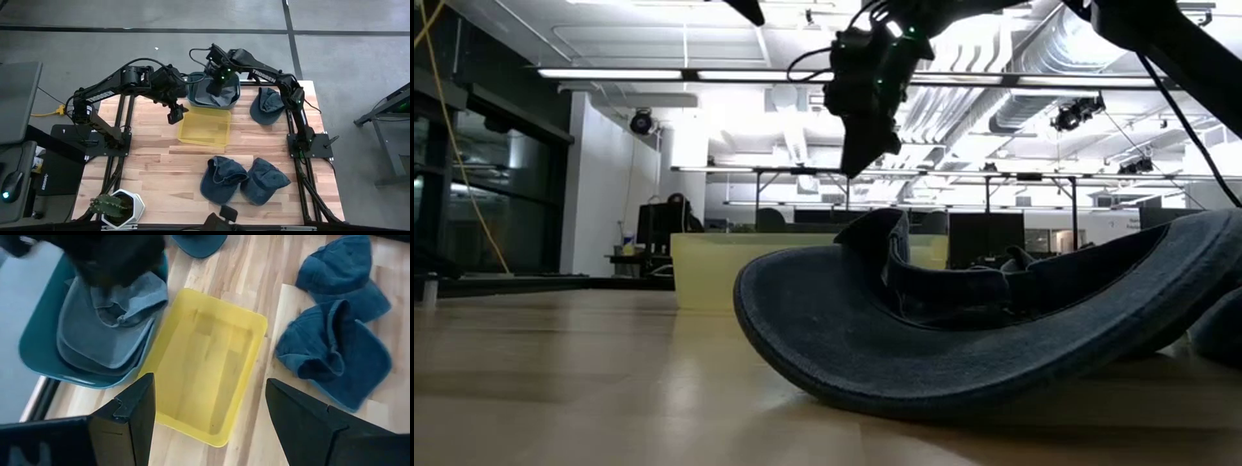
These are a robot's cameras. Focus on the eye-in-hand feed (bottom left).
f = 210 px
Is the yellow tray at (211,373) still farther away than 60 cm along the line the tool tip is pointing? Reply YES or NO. NO
